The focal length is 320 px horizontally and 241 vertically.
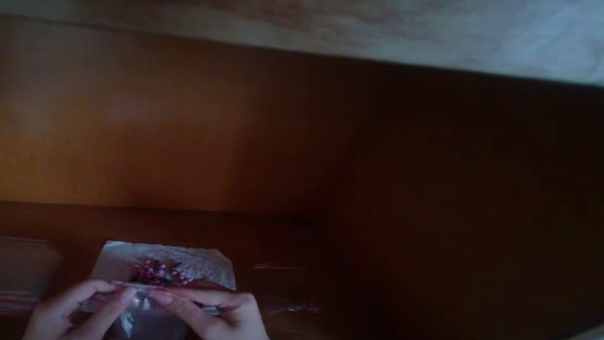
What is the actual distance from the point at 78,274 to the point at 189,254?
0.467 ft

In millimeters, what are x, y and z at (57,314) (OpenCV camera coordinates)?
(-170, 134, 171)

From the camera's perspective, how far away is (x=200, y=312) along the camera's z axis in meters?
0.219

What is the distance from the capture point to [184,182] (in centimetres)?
46.0

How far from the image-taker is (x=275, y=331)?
1.001 feet

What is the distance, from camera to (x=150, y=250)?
14.76 inches

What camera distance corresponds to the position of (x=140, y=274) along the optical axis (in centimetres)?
32.0

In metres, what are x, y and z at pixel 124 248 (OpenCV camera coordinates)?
(-0.226, 0.130, 0.364)

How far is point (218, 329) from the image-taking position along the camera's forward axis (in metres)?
0.214

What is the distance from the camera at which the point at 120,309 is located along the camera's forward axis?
0.198 m

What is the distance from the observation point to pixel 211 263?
15.15 inches

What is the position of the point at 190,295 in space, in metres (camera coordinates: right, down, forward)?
(-0.085, 0.133, 0.229)

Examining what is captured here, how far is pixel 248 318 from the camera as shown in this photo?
0.765ft
